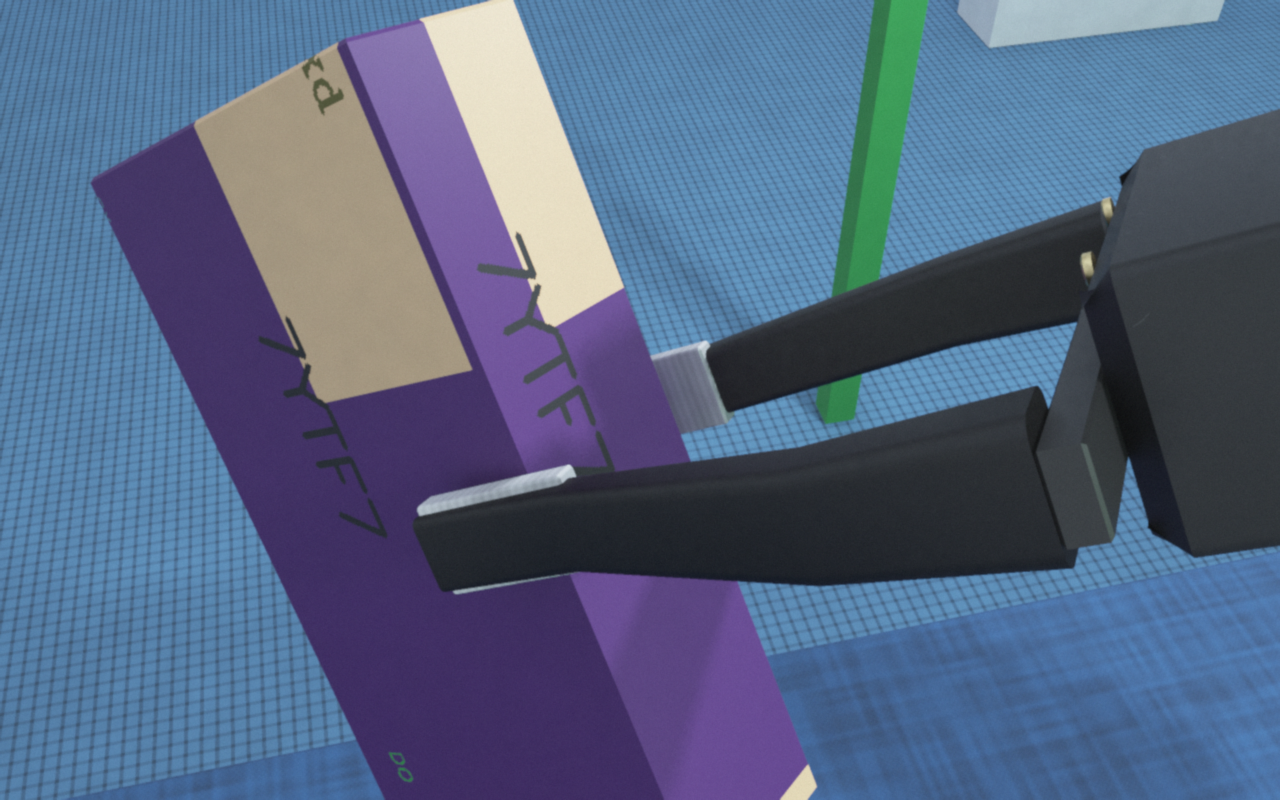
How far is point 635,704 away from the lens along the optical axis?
0.222 metres

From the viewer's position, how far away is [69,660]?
57.38 inches

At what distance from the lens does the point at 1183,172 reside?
0.186 meters

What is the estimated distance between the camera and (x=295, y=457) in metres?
0.250

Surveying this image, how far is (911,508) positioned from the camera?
153 mm

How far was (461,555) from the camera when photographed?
212 mm

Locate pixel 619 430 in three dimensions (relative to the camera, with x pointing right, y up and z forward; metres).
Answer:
(-0.004, -0.006, 0.228)

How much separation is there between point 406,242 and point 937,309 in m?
0.106

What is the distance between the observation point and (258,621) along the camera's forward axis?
1499 millimetres

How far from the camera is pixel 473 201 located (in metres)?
0.209

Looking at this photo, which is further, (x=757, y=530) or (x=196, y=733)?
(x=196, y=733)

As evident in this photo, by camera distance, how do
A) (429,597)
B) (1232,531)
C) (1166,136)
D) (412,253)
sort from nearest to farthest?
(1232,531) → (412,253) → (429,597) → (1166,136)

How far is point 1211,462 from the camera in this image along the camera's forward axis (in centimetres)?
15.4

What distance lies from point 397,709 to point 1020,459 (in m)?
0.166

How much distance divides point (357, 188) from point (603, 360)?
53 millimetres

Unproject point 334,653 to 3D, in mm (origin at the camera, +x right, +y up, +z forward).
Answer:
(-67, -55, 272)

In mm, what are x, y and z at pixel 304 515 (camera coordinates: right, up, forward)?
(-69, -24, 257)

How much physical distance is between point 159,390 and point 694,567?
1.750 metres

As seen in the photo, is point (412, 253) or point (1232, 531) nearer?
point (1232, 531)

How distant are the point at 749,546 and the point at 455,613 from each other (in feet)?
0.288

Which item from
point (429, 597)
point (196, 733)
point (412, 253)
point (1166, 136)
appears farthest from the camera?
point (1166, 136)

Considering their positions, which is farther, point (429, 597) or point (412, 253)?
point (429, 597)

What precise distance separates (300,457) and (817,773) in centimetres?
27.5
